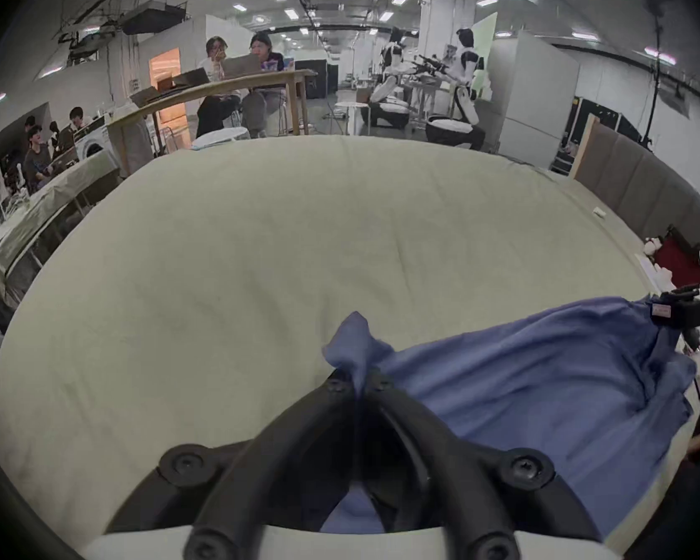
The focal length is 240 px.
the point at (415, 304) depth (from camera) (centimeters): 25.2
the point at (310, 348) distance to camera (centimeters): 21.3
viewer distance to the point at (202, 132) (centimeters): 166.3
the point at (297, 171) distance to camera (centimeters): 48.9
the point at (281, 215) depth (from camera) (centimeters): 36.2
